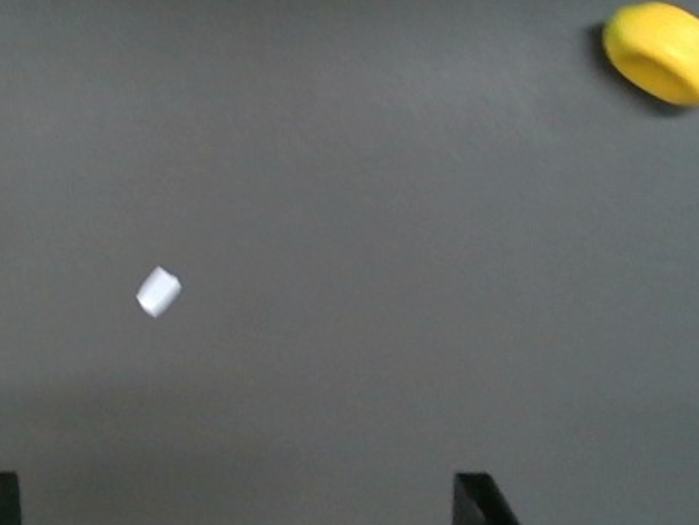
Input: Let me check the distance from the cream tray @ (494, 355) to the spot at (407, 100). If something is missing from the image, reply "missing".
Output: missing
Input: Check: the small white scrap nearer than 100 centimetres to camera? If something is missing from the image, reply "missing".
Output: Yes
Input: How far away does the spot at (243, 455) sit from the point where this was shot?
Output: 53.2 centimetres
